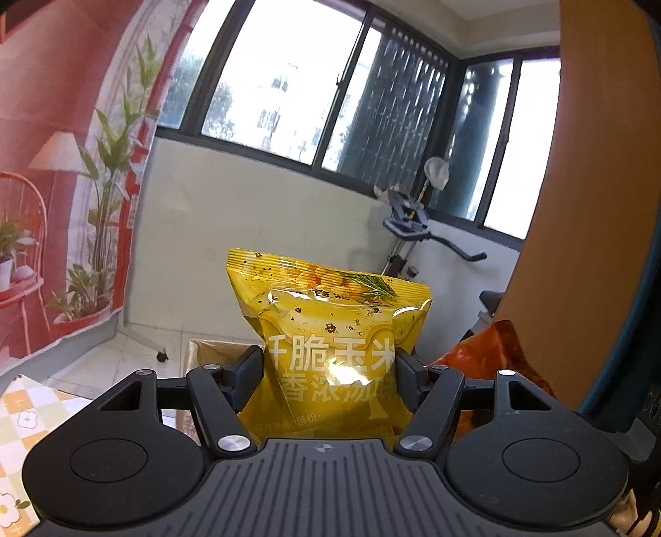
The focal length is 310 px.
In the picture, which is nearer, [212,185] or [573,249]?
[573,249]

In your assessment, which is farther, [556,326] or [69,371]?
[69,371]

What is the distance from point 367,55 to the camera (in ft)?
5.316

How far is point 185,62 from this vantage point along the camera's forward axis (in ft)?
4.112

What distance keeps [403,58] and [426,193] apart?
3.272 feet

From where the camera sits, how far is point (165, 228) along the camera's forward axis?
1.389m

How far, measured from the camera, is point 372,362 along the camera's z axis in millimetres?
127

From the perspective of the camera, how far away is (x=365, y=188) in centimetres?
183.1

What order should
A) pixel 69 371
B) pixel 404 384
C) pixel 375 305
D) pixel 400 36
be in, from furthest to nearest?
pixel 400 36 → pixel 69 371 → pixel 375 305 → pixel 404 384

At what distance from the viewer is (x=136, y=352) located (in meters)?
1.245

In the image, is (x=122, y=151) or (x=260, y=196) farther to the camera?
(x=260, y=196)

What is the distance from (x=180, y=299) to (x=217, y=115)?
3.335ft

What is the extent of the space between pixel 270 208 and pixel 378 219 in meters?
0.655

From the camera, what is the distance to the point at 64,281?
805mm

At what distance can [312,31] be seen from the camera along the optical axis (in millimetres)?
1439

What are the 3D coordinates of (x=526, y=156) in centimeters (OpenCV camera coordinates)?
(104.0, -63.7, 127.1)

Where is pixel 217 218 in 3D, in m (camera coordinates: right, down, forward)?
(-0.550, -0.305, 1.481)

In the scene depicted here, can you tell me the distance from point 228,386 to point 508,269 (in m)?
1.346

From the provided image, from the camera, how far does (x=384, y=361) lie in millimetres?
128

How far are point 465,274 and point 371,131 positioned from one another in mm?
1073

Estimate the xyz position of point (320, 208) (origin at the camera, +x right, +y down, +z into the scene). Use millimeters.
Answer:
(-29, -386, 1676)

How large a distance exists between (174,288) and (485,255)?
1.531m

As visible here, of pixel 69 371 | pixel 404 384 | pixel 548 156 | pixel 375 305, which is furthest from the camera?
pixel 69 371
